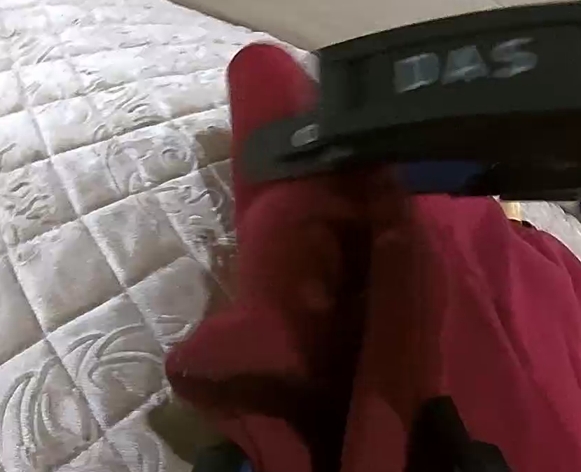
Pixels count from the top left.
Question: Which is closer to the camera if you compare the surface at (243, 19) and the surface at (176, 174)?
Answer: surface at (176, 174)

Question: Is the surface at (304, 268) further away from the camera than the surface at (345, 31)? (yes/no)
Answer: no

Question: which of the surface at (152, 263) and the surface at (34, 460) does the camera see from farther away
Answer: surface at (152, 263)

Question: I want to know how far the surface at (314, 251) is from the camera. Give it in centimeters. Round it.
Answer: 12

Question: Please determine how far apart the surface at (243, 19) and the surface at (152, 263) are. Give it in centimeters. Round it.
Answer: 27

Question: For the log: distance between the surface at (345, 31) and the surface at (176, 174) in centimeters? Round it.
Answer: 24

